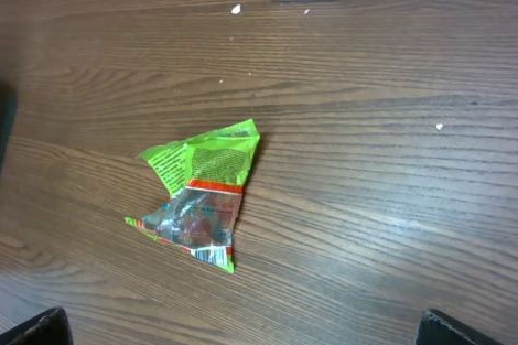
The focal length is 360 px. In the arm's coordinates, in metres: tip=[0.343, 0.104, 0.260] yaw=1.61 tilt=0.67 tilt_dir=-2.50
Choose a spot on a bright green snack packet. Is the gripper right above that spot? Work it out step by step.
Bright green snack packet: pixel (202, 164)
Where the gripper would land: (360, 263)
Error right in the image ≈ -0.148 m
Error up in the image ≈ 0.098 m
Image right, in the arm's axes = (cos(yaw), sin(yaw)) = (cos(1.61), sin(1.61)) = (-0.039, 0.999)
Image up, in the arm's axes = (-sin(yaw), cos(yaw)) = (-0.999, -0.039)
Move = error right × image right + error up × image up = -0.148 × (-0.039, 0.999) + 0.098 × (-0.999, -0.039) = (-0.092, -0.152) m
New position = tip + move = (0.343, 0.104) + (-0.092, -0.152) = (0.251, -0.048) m
Distance to move = √((-0.092)² + (-0.152)²) = 0.178 m
Lined up (within 0.02 m)? 0.178 ≥ 0.02, so no
